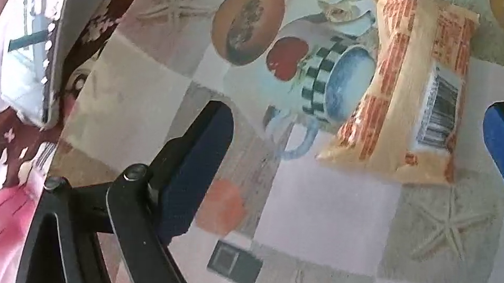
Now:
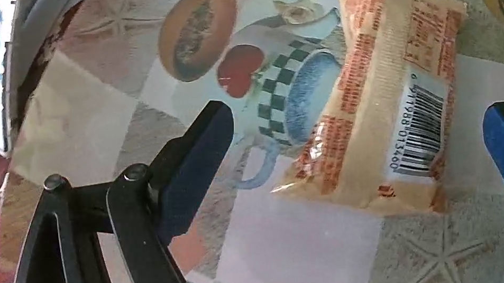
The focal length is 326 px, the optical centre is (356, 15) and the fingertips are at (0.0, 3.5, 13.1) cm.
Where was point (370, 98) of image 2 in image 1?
[403, 84]
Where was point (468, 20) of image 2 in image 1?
[479, 29]
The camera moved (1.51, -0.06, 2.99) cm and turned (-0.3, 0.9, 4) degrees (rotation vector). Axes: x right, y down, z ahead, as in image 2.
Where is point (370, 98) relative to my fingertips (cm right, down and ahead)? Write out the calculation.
In image 1: (403, 84)
Lens distortion: small
Corrected for the turn = (403, 84) rotated by (0.3, -0.9, -4) degrees = (402, 79)
Shift in x = 402 - 370 = 32 px
Pixels from centre = 402 - 356 = 46 px
Depth = (focal length * move right - pixels from centre * move ahead) / shift = (326 * 1.51 - 46 * 2.99) / 32 = (492.26 - 137.54) / 32 = 354.72 / 32 = 11.1 cm
Right of the camera = (x - centre x) * depth / focal length = (370 - 356) * 11.1 / 326 = 0.5 cm
Down from the camera = (y - centre y) * depth / focal length = (98 - 15) * 11.1 / 326 = 2.8 cm
From the fingertips = (right, down, depth) - fingertips = (0.5, 2.8, 11.1) - (0.0, 3.5, 13.1) = (0.5, -0.7, -2.0) cm
Would closing now pinch that exact spot? maybe
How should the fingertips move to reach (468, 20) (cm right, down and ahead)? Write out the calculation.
In image 1: (479, 29)
Lens distortion: small
Corrected for the turn = (479, 29) rotated by (0.3, -0.9, -4) degrees = (474, 19)
Shift in x = 474 - 468 = 6 px, too small to triangulate
Depth: about 16.3 cm
Right of the camera: about 5.8 cm
Down from the camera: about 0.3 cm
From the fingertips = (right, down, depth) - fingertips = (5.8, 0.3, 16.3) - (0.0, 3.5, 13.1) = (5.8, -3.2, 3.2) cm
Would closing now pinch that exact spot? no
